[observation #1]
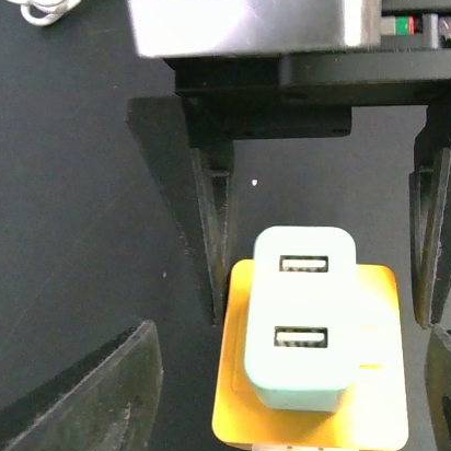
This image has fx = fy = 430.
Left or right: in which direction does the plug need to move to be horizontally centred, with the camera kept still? Left
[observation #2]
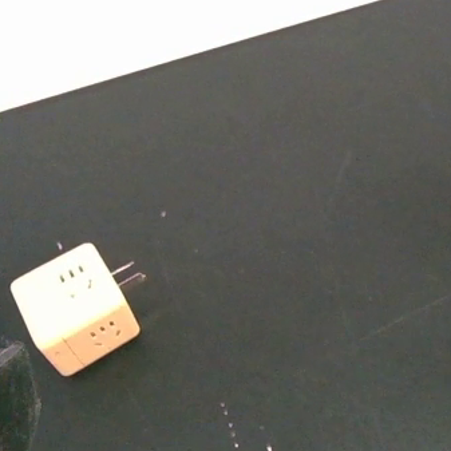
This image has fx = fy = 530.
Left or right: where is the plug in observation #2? Left
